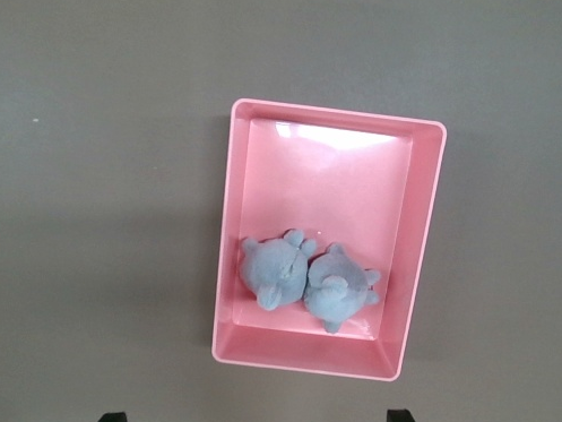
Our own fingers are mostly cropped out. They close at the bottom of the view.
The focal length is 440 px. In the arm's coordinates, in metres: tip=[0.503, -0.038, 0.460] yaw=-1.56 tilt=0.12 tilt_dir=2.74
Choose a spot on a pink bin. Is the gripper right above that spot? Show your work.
Pink bin: at (312, 365)
Where the gripper would land: (291, 226)
Gap right in the image ~ 0.029 m
Gap up in the image ~ -0.173 m
Image right, in the arm's axes = (cos(yaw), sin(yaw)) = (cos(-1.56), sin(-1.56)) = (0.011, -1.000)
Image up, in the arm's axes = (-sin(yaw), cos(yaw)) = (1.000, 0.011)
Move = gap right * image right + gap up * image up = 0.029 * (0.011, -1.000) + (-0.173) * (1.000, 0.011) = (-0.173, -0.031) m
Goal = tip + move = (0.503, -0.038) + (-0.173, -0.031) = (0.330, -0.069) m
Length of the move = sqrt((-0.173)**2 + (-0.031)**2) = 0.176 m
Lined up (within 0.02 m)? 0.176 >= 0.02, so no
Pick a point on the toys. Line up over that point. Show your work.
Toys: at (307, 283)
Where the gripper would land: (291, 226)
Gap right in the image ~ 0.022 m
Gap up in the image ~ -0.073 m
Image right, in the arm's axes = (cos(yaw), sin(yaw)) = (cos(-1.56), sin(-1.56)) = (0.011, -1.000)
Image up, in the arm's axes = (-sin(yaw), cos(yaw)) = (1.000, 0.011)
Move = gap right * image right + gap up * image up = 0.022 * (0.011, -1.000) + (-0.073) * (1.000, 0.011) = (-0.073, -0.023) m
Goal = tip + move = (0.503, -0.038) + (-0.073, -0.023) = (0.430, -0.061) m
Length of the move = sqrt((-0.073)**2 + (-0.023)**2) = 0.077 m
Lined up to begin with (within 0.02 m)? 0.077 >= 0.02, so no
